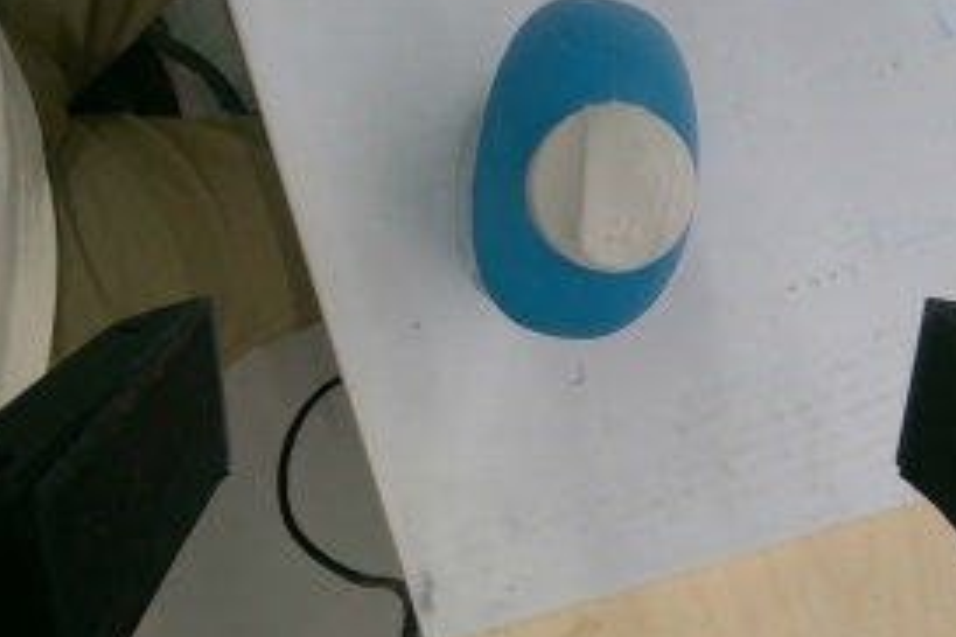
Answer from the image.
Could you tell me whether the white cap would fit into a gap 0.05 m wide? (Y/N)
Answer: Y
